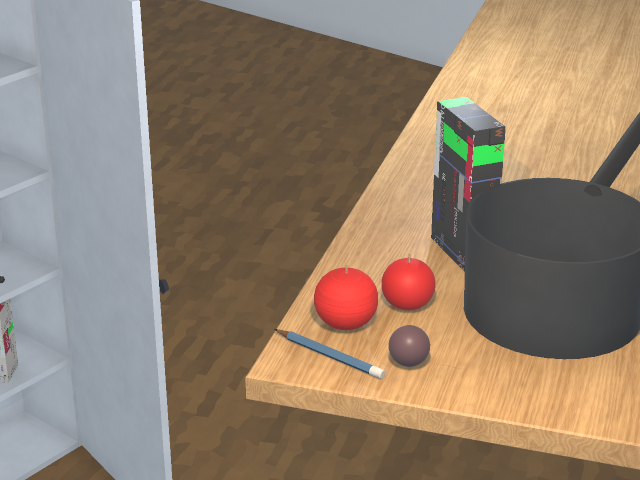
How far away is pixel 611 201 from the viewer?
56.94 inches

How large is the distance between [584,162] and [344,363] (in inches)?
23.71

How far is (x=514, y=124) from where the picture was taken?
74.73 inches

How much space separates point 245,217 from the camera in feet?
11.985

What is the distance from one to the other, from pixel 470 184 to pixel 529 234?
10.0cm

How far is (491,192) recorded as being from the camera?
4.742 ft

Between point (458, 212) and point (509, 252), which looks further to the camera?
point (458, 212)

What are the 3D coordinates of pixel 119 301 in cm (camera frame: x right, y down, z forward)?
(-36.1, 11.1, 234.4)

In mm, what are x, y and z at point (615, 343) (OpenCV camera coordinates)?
(308, 108, 1358)

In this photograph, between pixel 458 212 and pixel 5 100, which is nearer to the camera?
pixel 458 212

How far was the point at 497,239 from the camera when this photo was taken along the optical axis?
148.1 centimetres

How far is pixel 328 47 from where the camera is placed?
16.065 feet

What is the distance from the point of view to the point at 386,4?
477.2 centimetres

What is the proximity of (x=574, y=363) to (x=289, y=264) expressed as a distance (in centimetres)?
210.1

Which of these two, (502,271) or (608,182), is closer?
(502,271)

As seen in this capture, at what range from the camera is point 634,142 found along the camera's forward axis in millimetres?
1520

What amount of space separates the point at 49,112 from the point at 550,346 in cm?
129.5
